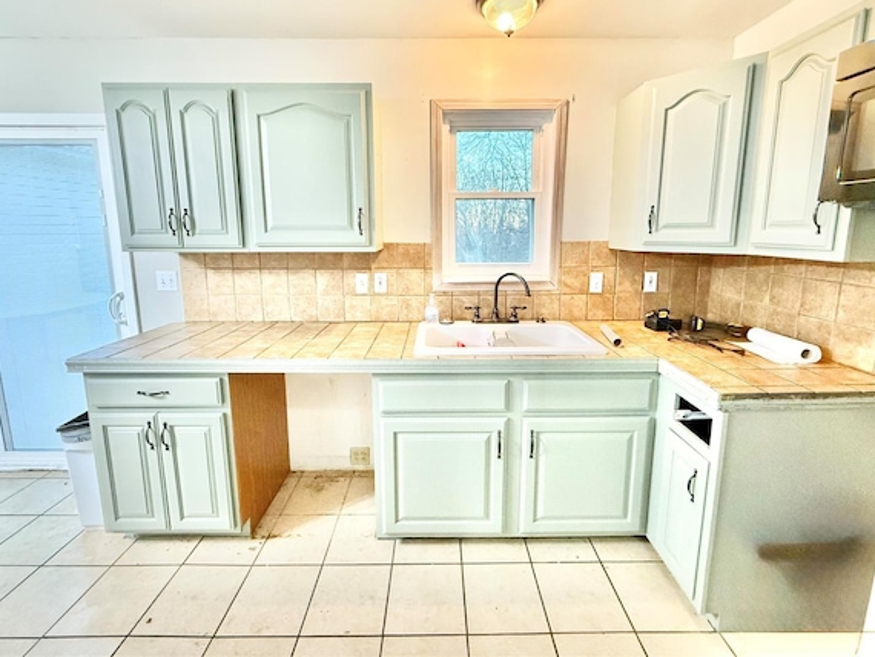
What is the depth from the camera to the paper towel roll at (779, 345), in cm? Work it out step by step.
Opposite edges: (746, 337), (820, 360)
Real span across the view ~ 30.0 cm
Apparent span = sqrt((820 - 746)**2 + (360 - 337)**2) = 77 px
Focal length ~ 380 px
Depth = focal length * real span / apparent span = 380 * 30.0 / 77 = 148.1 cm
